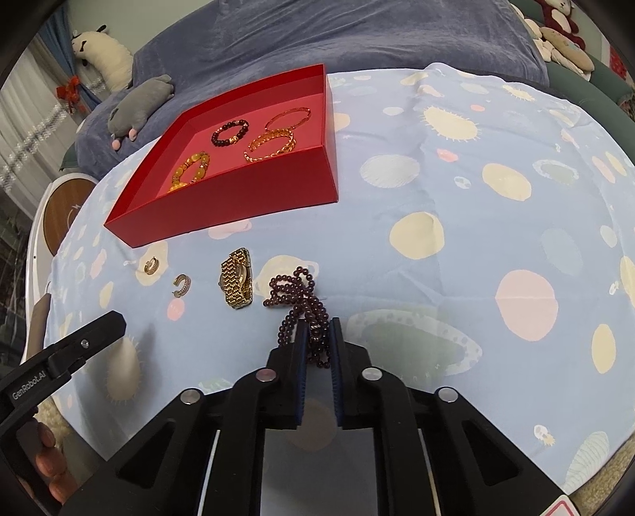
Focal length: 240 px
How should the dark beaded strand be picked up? Grip it gently and lift it slowly so the strand doesn't snap or tangle.
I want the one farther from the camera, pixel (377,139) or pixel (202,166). pixel (202,166)
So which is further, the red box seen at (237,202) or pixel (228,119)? pixel (228,119)
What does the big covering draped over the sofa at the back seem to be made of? Soft, plush fabric
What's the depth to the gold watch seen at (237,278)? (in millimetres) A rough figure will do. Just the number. 157
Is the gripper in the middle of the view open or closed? The gripper is slightly open, with a narrow gap between its jaws.
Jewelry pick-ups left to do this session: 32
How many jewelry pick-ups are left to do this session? 32 pick-ups
